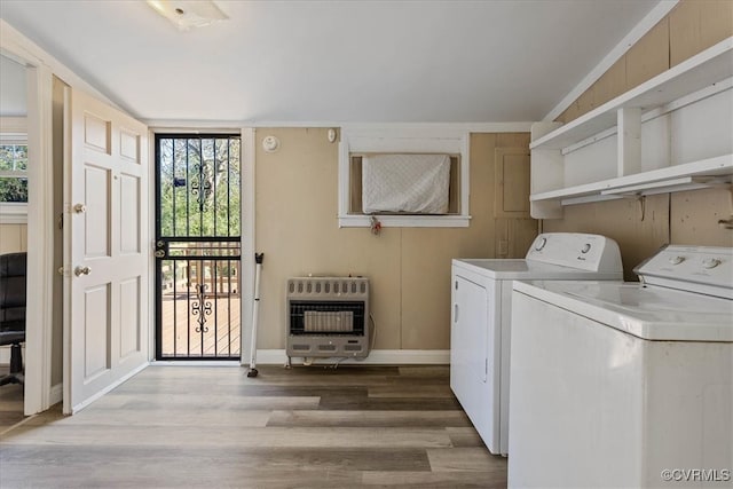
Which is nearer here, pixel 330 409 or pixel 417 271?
pixel 330 409

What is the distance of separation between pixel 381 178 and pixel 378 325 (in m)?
1.18

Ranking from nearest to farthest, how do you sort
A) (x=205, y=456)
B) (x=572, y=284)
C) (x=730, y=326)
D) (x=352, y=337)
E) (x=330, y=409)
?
1. (x=730, y=326)
2. (x=572, y=284)
3. (x=205, y=456)
4. (x=330, y=409)
5. (x=352, y=337)

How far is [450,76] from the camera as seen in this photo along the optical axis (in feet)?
7.75

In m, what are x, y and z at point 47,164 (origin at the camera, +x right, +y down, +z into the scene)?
(-1.86, -0.47, 2.14)

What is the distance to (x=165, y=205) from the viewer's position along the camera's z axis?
3.03 m

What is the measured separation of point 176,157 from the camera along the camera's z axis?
304cm

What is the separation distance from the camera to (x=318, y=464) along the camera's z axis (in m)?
1.72

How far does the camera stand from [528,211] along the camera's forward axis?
2.95m

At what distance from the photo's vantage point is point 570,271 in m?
1.79

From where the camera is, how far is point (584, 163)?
2299 mm

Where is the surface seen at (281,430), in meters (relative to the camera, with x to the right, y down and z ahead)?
(-0.47, 1.01, 2.00)

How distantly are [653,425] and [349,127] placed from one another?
2604 mm

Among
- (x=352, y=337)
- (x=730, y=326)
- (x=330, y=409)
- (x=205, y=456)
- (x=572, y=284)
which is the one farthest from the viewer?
(x=352, y=337)

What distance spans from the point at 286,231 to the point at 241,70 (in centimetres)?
120

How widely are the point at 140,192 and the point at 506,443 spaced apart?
2.94 meters

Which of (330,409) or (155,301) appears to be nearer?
(330,409)

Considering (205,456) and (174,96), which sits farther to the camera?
(174,96)

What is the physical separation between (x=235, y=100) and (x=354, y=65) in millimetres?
928

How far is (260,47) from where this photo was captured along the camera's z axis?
83.2 inches

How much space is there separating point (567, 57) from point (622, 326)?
1.93 m

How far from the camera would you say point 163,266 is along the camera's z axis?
120 inches

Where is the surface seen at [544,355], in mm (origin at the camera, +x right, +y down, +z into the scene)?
(577, 360, 1190)
